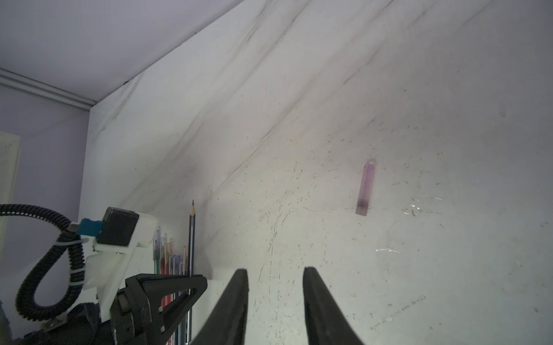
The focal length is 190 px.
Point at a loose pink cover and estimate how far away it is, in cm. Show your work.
Position in the image: (365, 188)
Edges: (361, 214), (370, 161)
Span in the image = √((370 - 361)² + (214 - 161)²) = 54 px
True span ≈ 5.0 cm
Depth = focal length · true span / span in the image = 190 · 5.0 / 54 = 17.6 cm
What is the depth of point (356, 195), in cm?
19.7
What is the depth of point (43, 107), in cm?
55.1
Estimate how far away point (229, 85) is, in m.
0.31
